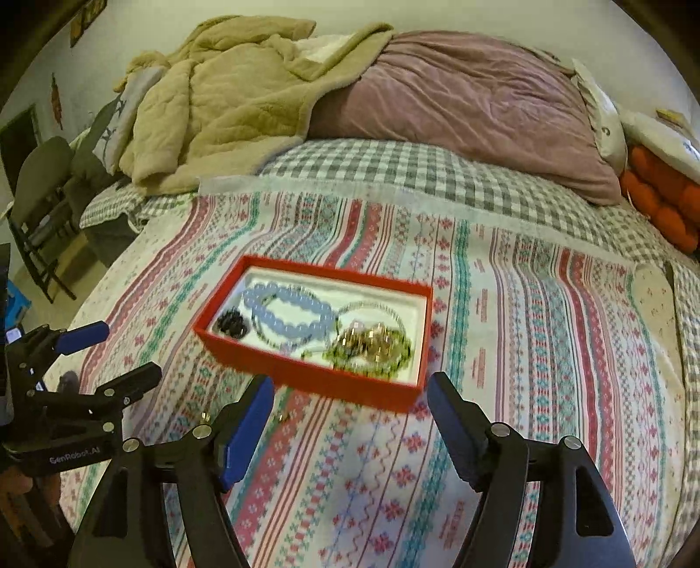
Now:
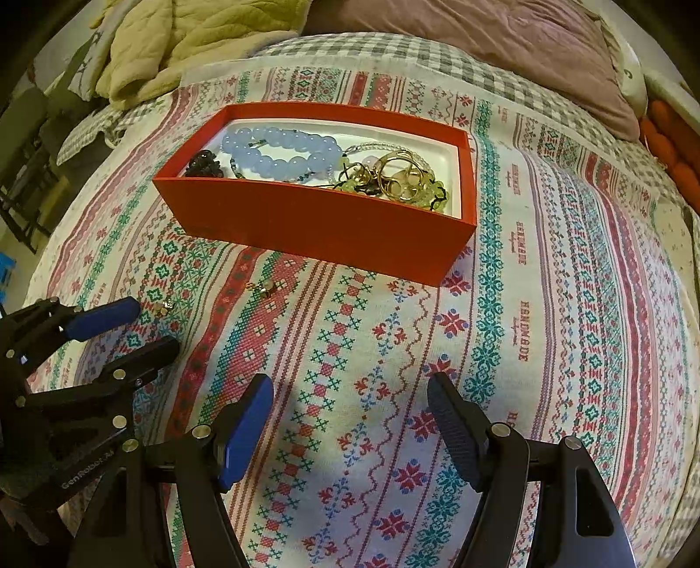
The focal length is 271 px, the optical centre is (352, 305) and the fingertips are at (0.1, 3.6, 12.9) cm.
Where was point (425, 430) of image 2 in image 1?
[393, 513]
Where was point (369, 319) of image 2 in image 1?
[354, 442]
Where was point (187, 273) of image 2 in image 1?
[220, 396]
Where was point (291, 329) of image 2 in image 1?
[300, 446]
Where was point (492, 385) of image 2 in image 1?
[443, 483]
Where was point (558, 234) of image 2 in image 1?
[518, 351]
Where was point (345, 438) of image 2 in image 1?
[337, 517]
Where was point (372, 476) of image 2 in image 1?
[354, 542]
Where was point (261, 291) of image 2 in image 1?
[279, 418]
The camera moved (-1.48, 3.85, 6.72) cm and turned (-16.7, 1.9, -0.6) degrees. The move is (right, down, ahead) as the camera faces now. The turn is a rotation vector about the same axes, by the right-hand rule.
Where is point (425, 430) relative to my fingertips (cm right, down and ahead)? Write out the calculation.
Match in image 1: (393, 513)
Lens distortion: large, but it mostly cancels out here
With the camera's turn undone = (393, 513) rotated by (16.7, -1.9, 0.6) degrees = (377, 408)
Disparity in x = 377 − 425 = -48 px
Pixels from centre = 377 − 352 = 25 px
Depth = (focal length × move right − pixels from centre × move ahead) / disparity = (271 × (-1.48) − 25 × 6.72) / (-48) = (-401.08 − 168) / (-48) = -569.08 / (-48) = 11.9 cm
Right of the camera ≈ 3.6 cm
Down from the camera ≈ 6.1 cm
From the fingertips = (right, down, depth) − fingertips = (3.6, 6.1, 11.9) − (0.1, 3.6, 12.9) = (3.5, 2.5, -1.0) cm
Between the fingers? no
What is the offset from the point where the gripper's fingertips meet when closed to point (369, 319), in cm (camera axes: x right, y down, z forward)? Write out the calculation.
Match in image 1: (354, 442)
Lens distortion: too large to triangulate
Depth by eye ≈ 14.6 cm
Right of the camera = (x − centre x) × depth / focal length = (369 − 352) × 14.6 / 271 = 0.9 cm
Down from the camera = (y − centre y) × depth / focal length = (319 − 305) × 14.6 / 271 = 0.8 cm
From the fingertips = (right, down, depth) − fingertips = (0.9, 0.8, 14.6) − (0.1, 3.6, 12.9) = (0.8, -2.8, 1.7) cm
Between the fingers? no
